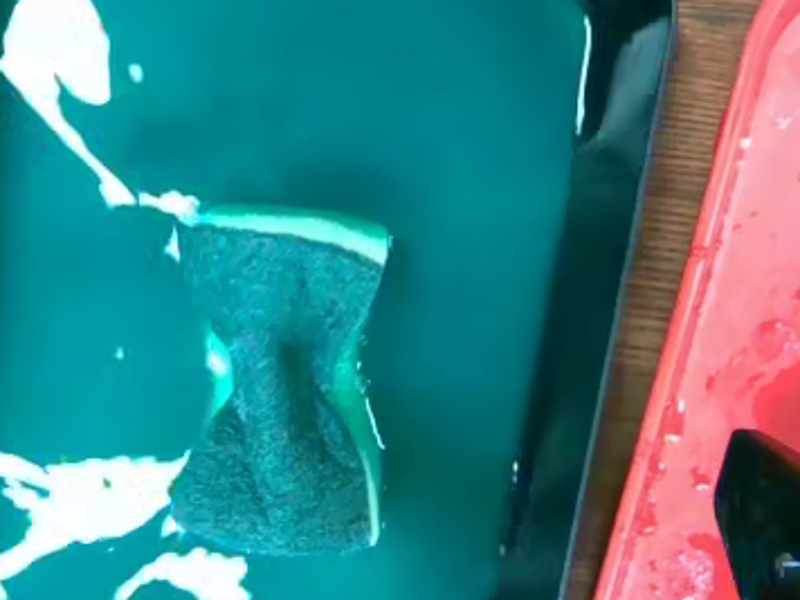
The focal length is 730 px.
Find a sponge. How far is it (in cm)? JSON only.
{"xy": [277, 484], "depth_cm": 19.0}
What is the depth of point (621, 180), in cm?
18.0
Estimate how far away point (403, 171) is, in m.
0.210
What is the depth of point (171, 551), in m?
0.222
